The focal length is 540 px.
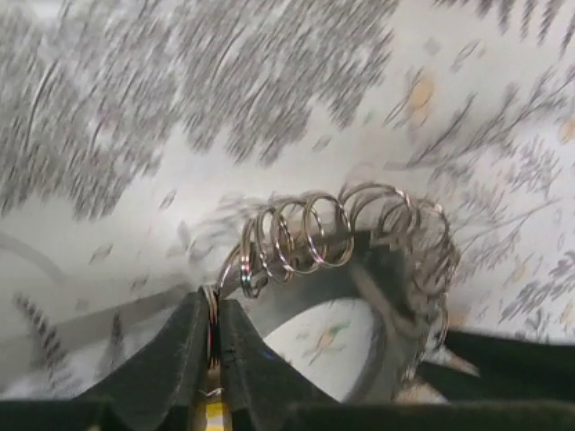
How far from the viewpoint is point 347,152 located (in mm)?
170

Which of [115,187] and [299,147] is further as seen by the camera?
[299,147]

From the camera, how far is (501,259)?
269mm

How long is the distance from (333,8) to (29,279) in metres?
0.101

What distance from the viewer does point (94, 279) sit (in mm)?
131

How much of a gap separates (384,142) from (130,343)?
0.328ft

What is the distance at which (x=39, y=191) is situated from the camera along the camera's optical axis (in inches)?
4.43

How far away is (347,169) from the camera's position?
0.173 metres

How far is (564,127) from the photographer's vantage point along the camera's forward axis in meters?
0.250

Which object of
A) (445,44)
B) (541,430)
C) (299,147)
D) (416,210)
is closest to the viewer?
(541,430)

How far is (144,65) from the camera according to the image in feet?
0.382

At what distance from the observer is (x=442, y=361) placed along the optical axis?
23.8 centimetres

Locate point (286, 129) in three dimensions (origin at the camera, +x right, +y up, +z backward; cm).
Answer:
(-0.1, 2.3, -15.0)

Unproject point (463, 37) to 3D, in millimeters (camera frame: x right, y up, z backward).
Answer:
(55, 56, -181)

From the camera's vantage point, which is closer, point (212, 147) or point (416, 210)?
point (212, 147)

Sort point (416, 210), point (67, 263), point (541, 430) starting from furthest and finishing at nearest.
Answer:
point (416, 210), point (67, 263), point (541, 430)

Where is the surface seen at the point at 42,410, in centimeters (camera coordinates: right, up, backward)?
(-1.5, -1.2, -3.1)

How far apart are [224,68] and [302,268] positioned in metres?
0.074

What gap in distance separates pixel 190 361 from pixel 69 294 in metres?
0.048

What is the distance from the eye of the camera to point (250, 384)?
8.4 centimetres

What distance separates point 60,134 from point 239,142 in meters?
0.047

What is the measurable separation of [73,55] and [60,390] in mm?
88
